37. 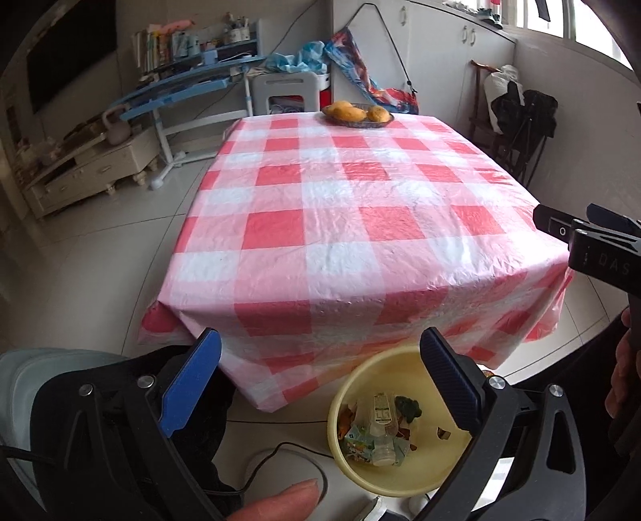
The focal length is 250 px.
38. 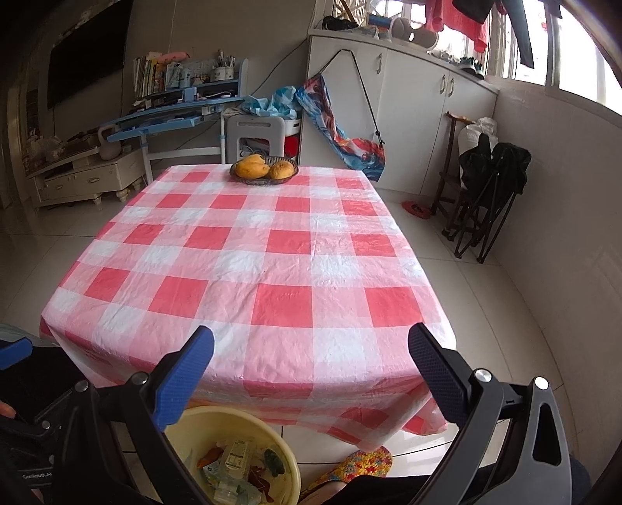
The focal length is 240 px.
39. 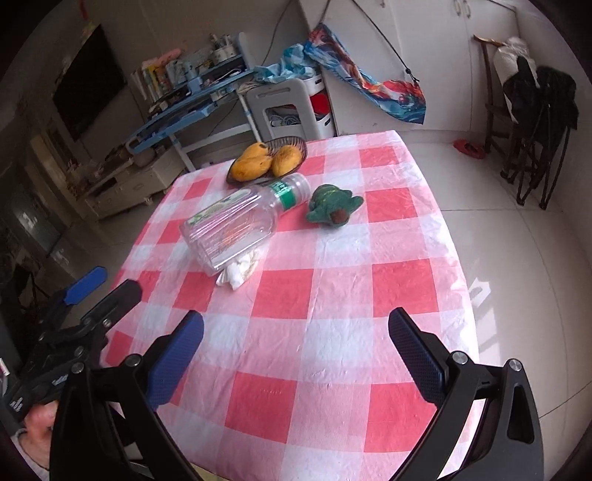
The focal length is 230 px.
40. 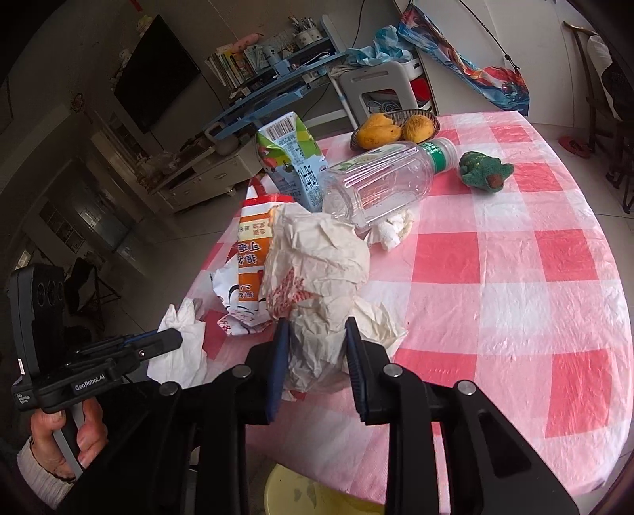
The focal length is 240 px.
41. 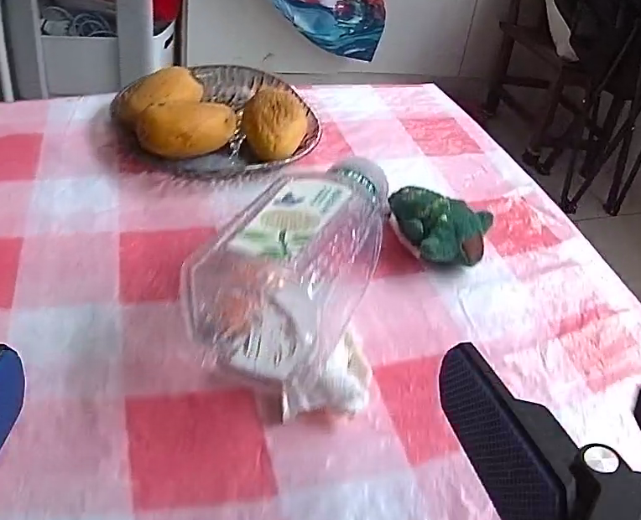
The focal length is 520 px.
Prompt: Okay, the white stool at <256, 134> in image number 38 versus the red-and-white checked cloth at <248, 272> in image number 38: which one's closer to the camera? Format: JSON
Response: {"estimate": "red-and-white checked cloth"}

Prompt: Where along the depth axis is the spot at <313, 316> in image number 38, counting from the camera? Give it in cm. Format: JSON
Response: {"estimate_cm": 22}

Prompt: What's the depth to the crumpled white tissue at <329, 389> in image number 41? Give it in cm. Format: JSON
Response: {"estimate_cm": 21}

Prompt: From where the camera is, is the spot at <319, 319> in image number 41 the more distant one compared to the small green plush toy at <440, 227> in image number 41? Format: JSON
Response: {"estimate": false}

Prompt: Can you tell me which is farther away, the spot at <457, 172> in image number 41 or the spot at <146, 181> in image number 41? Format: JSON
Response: {"estimate": "spot at <457, 172> in image number 41"}

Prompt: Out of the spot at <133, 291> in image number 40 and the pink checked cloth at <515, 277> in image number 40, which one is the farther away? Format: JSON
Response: {"estimate": "spot at <133, 291> in image number 40"}

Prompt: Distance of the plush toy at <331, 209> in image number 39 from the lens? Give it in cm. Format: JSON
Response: {"estimate_cm": 23}

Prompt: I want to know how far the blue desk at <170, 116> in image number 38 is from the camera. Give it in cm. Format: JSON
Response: {"estimate_cm": 88}

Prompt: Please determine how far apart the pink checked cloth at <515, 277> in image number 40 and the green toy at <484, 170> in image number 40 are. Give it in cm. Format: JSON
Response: {"estimate_cm": 11}

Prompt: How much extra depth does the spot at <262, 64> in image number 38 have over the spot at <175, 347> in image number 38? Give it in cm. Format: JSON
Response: {"estimate_cm": 88}

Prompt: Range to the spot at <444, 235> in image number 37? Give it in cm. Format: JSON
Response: {"estimate_cm": 22}

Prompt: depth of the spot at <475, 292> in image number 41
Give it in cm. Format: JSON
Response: {"estimate_cm": 29}

